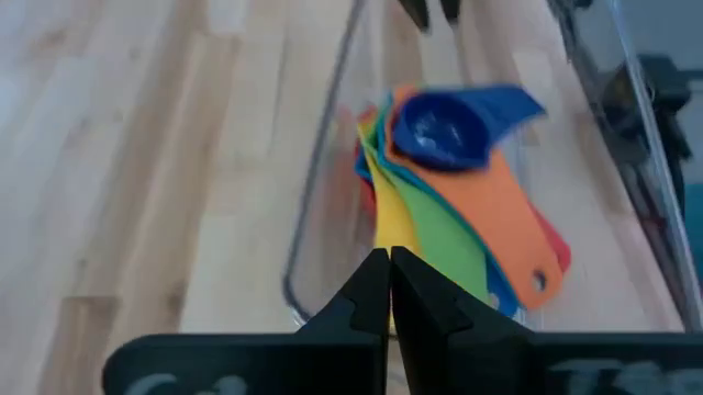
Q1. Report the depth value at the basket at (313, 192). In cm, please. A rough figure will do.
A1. The camera sees the basket at (313, 192) at a depth of 27 cm.

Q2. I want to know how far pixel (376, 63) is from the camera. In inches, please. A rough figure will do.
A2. The distance from the camera to pixel (376, 63) is 13 in.

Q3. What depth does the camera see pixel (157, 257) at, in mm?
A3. The distance between the lens and pixel (157, 257) is 249 mm.

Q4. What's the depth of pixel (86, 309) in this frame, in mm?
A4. From the lens, pixel (86, 309) is about 233 mm away.

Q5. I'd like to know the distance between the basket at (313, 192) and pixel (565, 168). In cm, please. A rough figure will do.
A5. The direct distance between the basket at (313, 192) and pixel (565, 168) works out to 20 cm.

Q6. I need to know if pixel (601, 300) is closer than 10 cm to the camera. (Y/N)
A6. N

